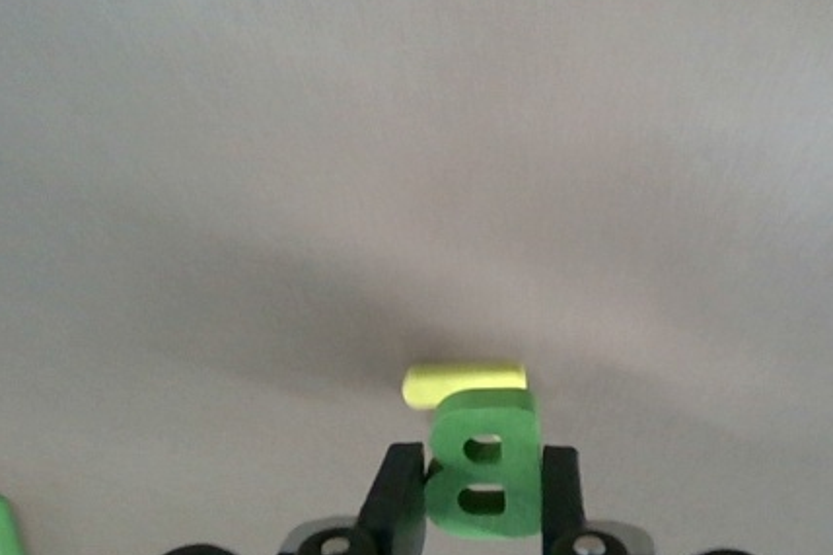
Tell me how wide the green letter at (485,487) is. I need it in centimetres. It's about 2.2 centimetres across.
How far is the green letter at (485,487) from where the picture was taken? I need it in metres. It's about 0.164 metres away.
